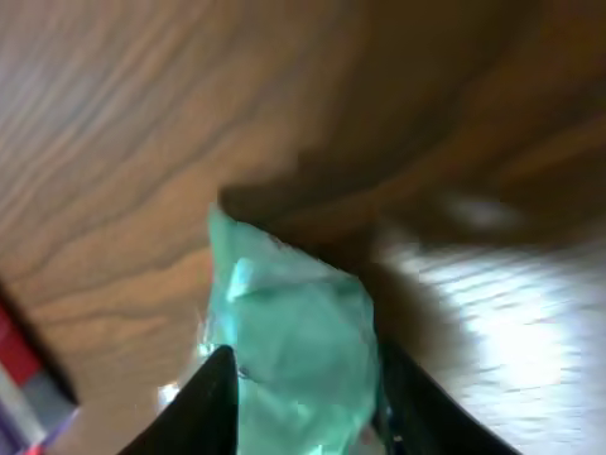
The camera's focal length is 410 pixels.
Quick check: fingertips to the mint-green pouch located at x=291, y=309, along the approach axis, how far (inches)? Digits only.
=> 0.8
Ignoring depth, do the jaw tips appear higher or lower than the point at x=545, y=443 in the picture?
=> higher
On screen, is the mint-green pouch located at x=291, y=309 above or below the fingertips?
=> above
